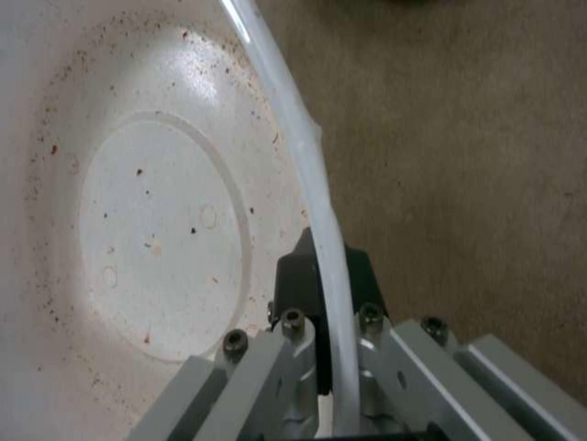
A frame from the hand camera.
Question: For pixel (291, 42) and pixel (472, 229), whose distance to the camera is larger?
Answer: Pixel (291, 42).

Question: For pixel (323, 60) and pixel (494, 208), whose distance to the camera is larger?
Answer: Pixel (323, 60).

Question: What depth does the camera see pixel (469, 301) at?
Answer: 69.6 cm.

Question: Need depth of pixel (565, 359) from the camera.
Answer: 63.9 cm.

